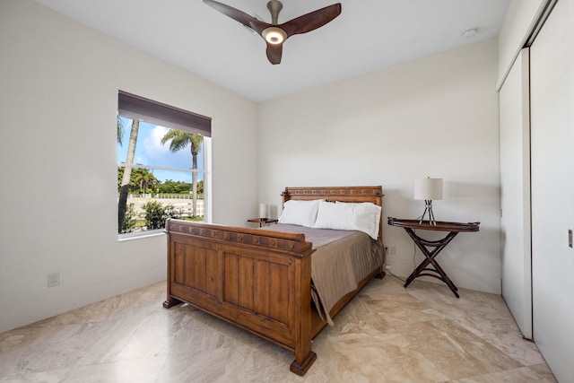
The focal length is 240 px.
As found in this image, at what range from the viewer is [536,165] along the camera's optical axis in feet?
5.80

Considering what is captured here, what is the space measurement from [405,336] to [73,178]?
3337 mm

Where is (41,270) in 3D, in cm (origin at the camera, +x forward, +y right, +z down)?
(217, -224, 72)

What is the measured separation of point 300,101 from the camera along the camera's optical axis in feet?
13.3

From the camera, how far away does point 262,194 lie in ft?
14.9

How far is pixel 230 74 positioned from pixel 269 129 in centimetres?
123

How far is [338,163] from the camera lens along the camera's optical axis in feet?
12.1

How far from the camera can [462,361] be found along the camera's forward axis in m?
1.61

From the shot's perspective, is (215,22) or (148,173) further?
(148,173)

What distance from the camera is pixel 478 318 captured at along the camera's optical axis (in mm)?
2131

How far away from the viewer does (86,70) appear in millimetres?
2436

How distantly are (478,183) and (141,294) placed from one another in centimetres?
403

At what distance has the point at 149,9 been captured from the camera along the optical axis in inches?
87.7

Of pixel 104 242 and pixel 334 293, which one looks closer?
pixel 334 293

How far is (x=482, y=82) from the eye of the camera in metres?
2.71

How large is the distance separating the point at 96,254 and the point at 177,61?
2.50 metres

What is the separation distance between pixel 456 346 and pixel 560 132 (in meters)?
1.59

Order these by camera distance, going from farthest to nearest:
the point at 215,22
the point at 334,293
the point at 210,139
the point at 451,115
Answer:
the point at 210,139
the point at 451,115
the point at 215,22
the point at 334,293

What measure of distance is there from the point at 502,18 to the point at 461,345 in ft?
9.94

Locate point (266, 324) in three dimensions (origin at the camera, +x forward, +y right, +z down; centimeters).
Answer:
(169, -14, 94)

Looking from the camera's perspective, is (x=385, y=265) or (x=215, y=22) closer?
(x=215, y=22)

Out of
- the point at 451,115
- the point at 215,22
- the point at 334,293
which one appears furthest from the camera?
the point at 451,115

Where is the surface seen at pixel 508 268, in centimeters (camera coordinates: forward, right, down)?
(234, 217, 76)
